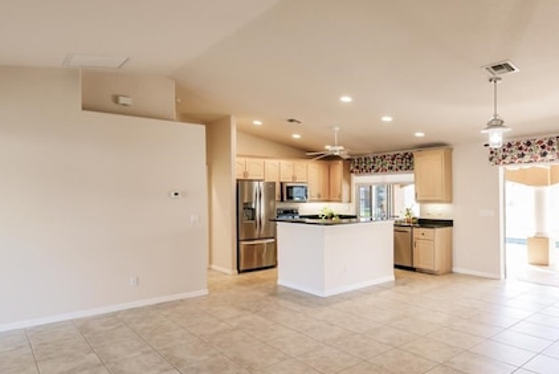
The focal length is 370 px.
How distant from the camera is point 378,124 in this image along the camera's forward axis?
6.44 metres

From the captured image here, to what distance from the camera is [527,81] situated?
4.03 meters

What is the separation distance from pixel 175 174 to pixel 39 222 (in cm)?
180

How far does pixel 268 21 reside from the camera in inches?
144

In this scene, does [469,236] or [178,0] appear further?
[469,236]

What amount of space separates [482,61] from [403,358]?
9.70 ft

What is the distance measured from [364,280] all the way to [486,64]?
3.69m

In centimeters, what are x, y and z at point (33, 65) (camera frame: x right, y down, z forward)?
(-282, -138, 439)

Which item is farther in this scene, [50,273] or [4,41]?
[50,273]

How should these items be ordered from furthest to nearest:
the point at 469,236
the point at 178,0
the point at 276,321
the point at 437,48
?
the point at 469,236, the point at 276,321, the point at 437,48, the point at 178,0

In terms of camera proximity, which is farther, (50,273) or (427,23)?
(50,273)

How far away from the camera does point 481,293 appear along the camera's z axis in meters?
5.56

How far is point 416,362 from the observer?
3.27 m

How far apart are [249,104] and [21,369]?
464cm

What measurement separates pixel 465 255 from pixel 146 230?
577 centimetres

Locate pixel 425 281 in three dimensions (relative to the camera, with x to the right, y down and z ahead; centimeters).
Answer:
(255, 166, 639)

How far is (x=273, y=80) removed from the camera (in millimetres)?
5126

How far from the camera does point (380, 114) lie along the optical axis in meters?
5.92

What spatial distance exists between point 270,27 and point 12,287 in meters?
4.06

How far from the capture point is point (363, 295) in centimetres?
555

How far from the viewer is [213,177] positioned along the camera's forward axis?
300 inches

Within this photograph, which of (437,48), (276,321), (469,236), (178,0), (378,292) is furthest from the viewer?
(469,236)

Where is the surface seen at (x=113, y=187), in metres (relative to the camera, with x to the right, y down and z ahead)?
(-2.19, 0.02, 4.96)
